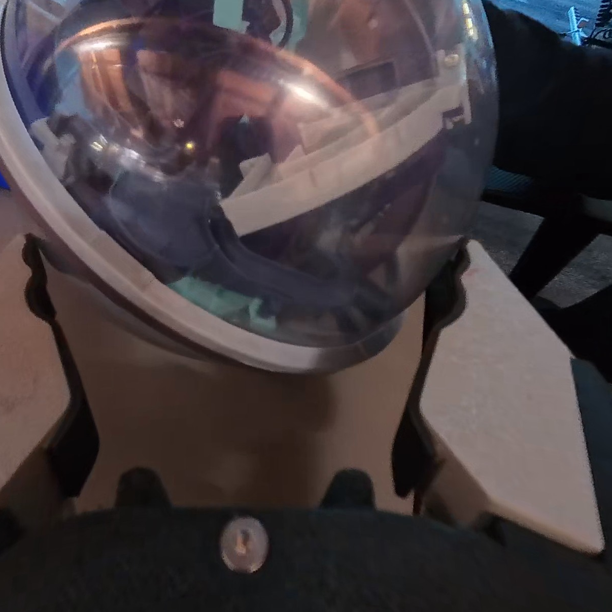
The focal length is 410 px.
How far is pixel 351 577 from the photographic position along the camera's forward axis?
5.3 centimetres

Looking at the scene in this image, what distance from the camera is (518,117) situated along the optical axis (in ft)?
1.047

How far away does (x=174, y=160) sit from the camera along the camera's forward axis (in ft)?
0.257

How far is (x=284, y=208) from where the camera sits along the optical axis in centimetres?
8.3

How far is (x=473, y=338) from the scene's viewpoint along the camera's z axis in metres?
0.092

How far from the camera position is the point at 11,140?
7.3cm

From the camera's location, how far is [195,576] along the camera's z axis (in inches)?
1.96

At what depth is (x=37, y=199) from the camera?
74 mm

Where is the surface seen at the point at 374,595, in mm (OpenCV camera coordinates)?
(7, 31, 52)

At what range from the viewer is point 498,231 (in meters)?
1.482
